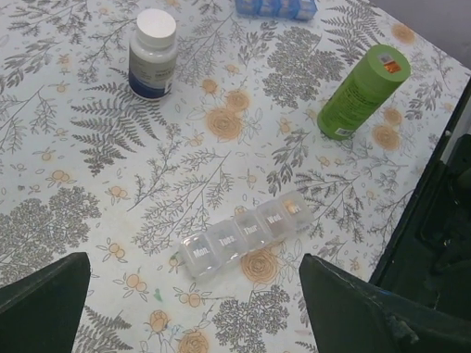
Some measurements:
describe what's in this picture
A clear segmented case, a white-capped bottle, a green cylindrical container and part of a blue item sit on a botanical-print surface, with dark gripper fingers at the bottom edge.
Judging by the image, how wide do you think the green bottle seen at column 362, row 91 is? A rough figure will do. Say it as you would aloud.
Forty-seven millimetres
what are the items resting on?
They're on a light surface with a printed pattern of leaves, ferns and flowers.
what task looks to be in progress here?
The gripper seems to be hovering over a clear segmented case, possibly about to pick it up, though the task isn't certain.
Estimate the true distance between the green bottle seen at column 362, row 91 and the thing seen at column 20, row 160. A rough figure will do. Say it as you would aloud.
Three hundred sixty millimetres
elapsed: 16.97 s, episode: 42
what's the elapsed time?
16.97 s
